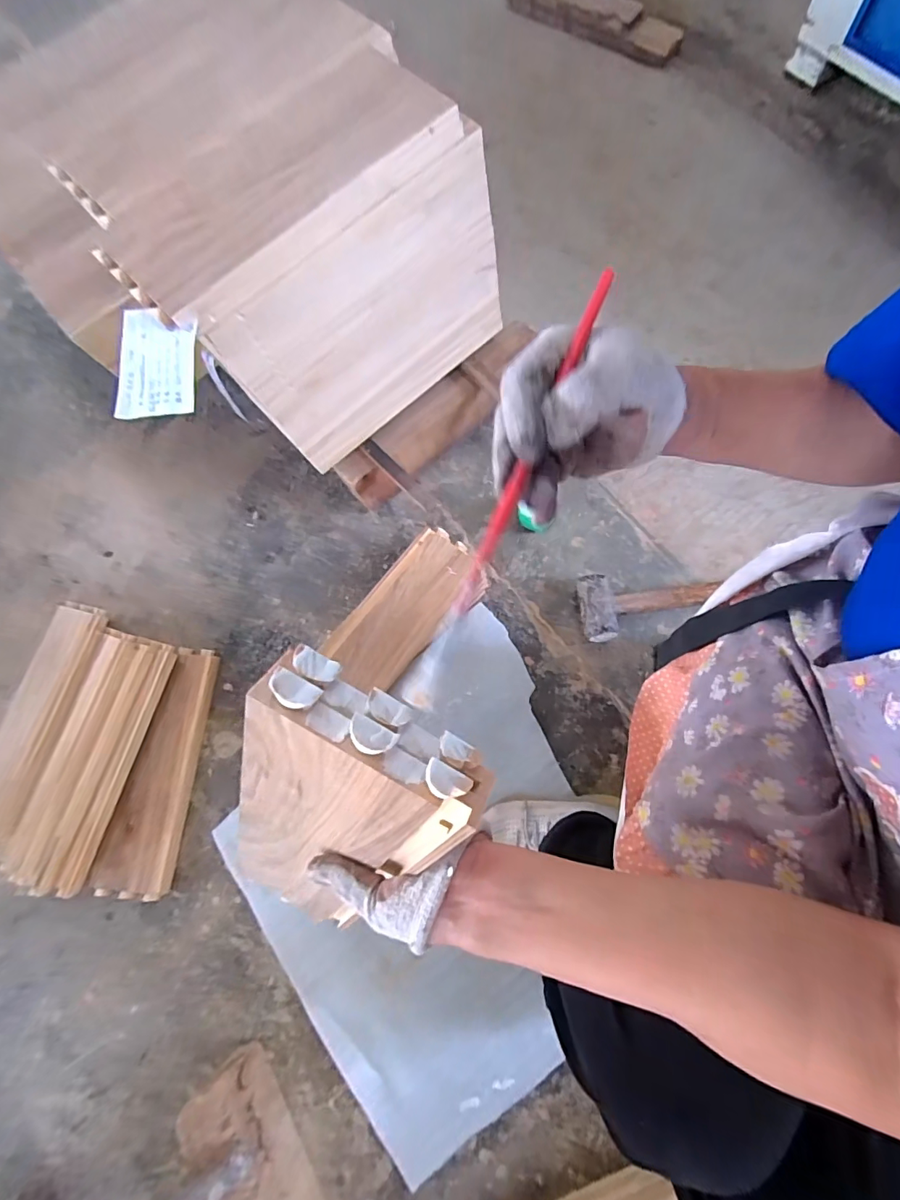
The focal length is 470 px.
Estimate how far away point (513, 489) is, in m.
0.233
